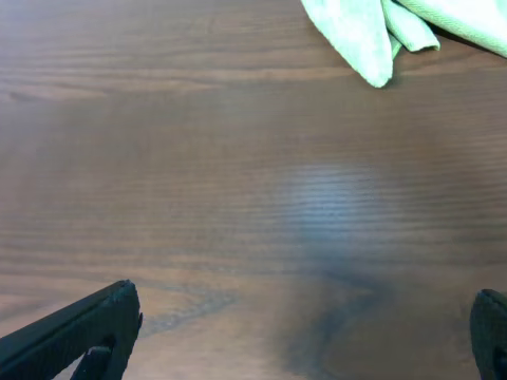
- What's the left-right separation from the fingertips to the cloth at <368, 26>? (in cm) Roughly is fine. Leave out the unit. Positive means left.
= -5
- Should the arm shift up or down, in the image from its camera, to be aimed at the cloth at <368, 26>?
= up
